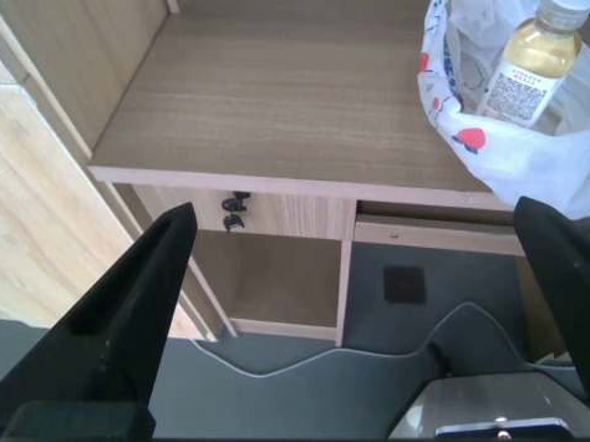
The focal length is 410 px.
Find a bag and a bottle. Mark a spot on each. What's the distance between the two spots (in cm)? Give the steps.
Bag: at (548, 162), depth ≈ 39.5 cm
Bottle: at (543, 47), depth ≈ 36.5 cm
Gap across the image ≈ 10.0 cm
Depth gap = 39.5 - 36.5 = 3.0 cm
Total distance = √(gap across the image² + depth gap²) = √(10.0² + 3.0²) = 10.4 cm
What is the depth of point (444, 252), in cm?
124.8
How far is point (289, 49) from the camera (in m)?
0.608
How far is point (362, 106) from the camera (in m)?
0.538
